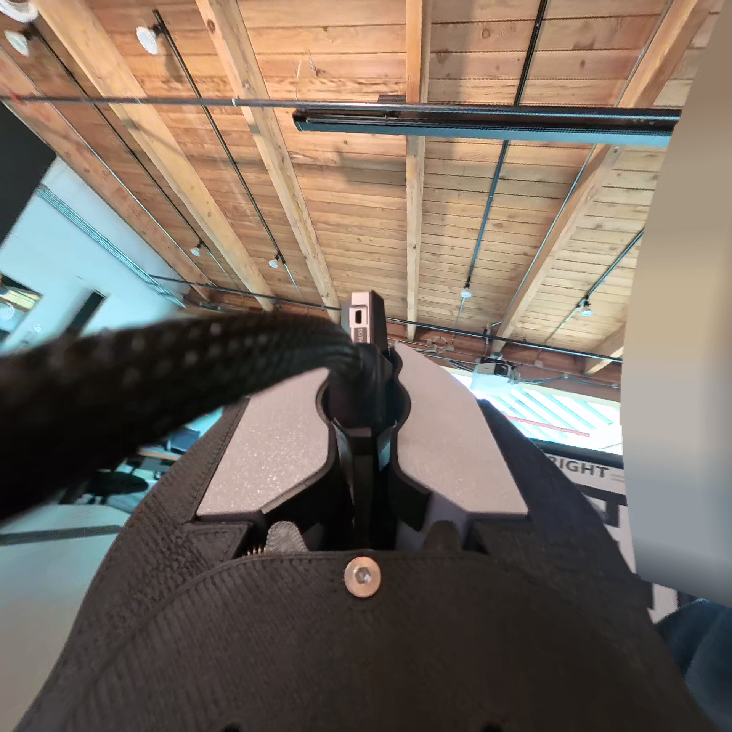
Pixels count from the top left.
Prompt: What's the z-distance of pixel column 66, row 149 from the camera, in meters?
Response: I'd say 3.231 meters.

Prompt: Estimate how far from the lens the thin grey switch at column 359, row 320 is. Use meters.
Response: 0.116 meters from the camera.

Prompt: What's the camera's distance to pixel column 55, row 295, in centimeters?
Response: 392.8 centimeters from the camera.

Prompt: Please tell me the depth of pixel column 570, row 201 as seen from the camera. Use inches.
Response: 93.3 inches from the camera.

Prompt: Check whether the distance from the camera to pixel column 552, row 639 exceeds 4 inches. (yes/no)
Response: No

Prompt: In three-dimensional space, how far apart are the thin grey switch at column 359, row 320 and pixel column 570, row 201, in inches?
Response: 119.1 inches

